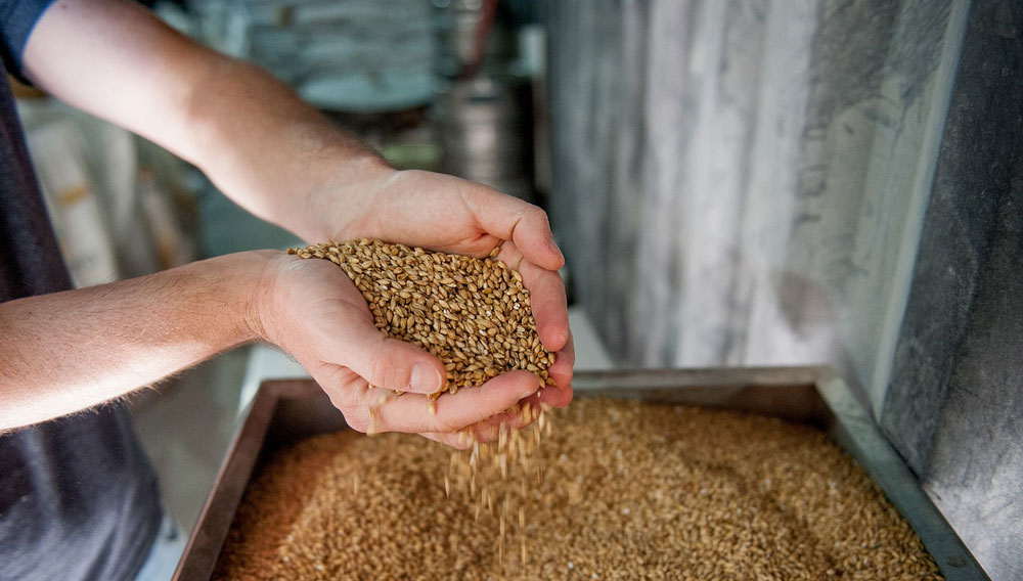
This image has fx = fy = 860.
Relative to the camera, the grain pile near (446, 306) sits at a depth of 51.6 centimetres.
The spot at pixel (74, 319) has a depth from the camera of 44.2 centimetres.
The z-distance from the camera to the spot at pixel (478, 336) is 51.1 centimetres.
